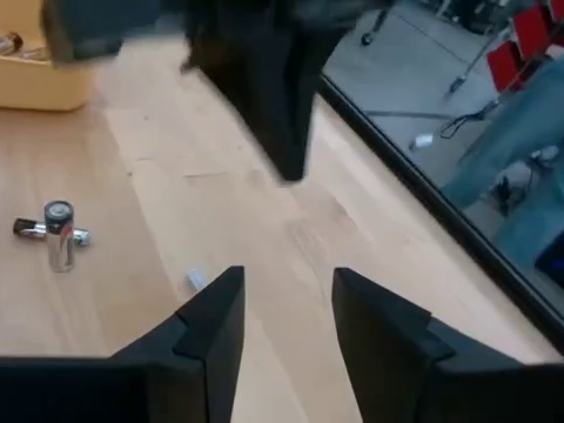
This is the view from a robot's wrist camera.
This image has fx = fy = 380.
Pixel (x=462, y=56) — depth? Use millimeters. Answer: about 4640 millimeters
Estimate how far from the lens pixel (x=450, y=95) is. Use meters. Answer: about 3.638 meters
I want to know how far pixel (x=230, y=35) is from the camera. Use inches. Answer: about 6.0 inches
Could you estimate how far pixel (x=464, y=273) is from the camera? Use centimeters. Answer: about 37.0 centimeters
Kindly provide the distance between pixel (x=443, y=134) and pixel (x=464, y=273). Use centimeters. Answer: about 279.9 centimeters
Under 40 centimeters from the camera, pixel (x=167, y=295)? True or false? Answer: true
